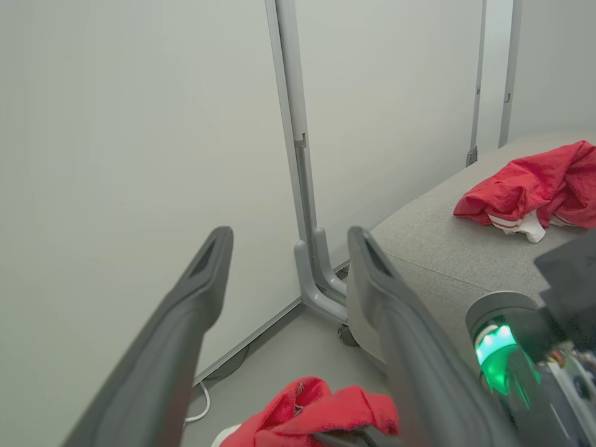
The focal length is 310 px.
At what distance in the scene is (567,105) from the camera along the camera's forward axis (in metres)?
1.125

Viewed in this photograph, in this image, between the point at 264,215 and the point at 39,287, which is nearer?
the point at 39,287

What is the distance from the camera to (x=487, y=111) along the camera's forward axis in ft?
4.525

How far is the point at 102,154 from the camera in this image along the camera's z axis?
44.7 centimetres

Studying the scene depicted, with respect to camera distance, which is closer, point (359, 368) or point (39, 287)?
point (39, 287)

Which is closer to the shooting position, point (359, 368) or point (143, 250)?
point (143, 250)

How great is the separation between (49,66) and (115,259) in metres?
0.290

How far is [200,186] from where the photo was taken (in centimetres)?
56.6

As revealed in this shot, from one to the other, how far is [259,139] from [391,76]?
1.695 ft

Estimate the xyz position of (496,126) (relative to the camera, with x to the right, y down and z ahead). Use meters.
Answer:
(0.929, -0.454, 1.385)

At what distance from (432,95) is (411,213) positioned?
0.709m

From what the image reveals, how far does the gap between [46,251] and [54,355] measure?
0.556 ft

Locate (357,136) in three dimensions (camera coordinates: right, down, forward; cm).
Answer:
(16.8, -24.6, 85.7)

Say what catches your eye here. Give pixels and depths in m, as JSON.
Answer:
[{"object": "light grey seat", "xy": [443, 248], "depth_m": 0.478}]

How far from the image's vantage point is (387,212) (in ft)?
3.511

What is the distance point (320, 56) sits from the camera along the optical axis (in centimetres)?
69.3

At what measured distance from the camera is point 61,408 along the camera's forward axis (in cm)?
48.5

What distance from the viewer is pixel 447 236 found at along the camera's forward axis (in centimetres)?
49.4
